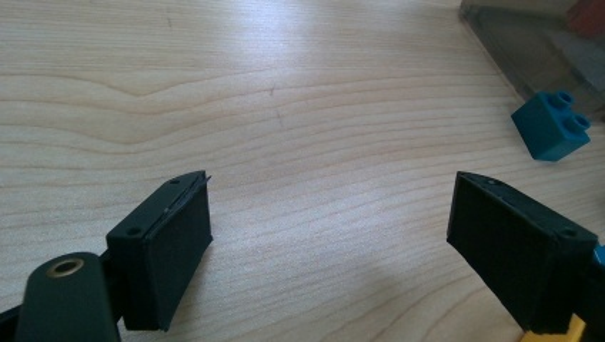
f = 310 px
Tell me how far into the scene the counter located at column 286, row 91 sits, measured from the camera. Use cm. Answer in a sentence.

The counter located at column 286, row 91 lies at roughly 14.8 centimetres from the camera.

Is pixel column 525, row 36 less than 10 centimetres away from where the picture was taken? Return a boolean.

False

State how much farther from the camera pixel column 575, row 170 is than pixel column 199, row 121. Use cm. Answer in a sentence.

How much farther pixel column 575, row 170 is than pixel column 199, row 121 from the camera: 3.9 centimetres.

Does pixel column 239, row 81 sit beyond the 6.5 centimetres mark from the camera? Return a boolean.

True

Out of pixel column 373, row 42 and pixel column 438, row 170, which is closer in? Answer in a sentence.

The nearer to the camera, of pixel column 373, row 42 and pixel column 438, row 170, is pixel column 438, row 170.

What is the distance between pixel column 373, row 42 and pixel column 239, row 81, measured point to point (cm)? Reply in plain English.

Straight-line distance, pixel column 373, row 42 to pixel column 239, row 81: 9.2 centimetres.

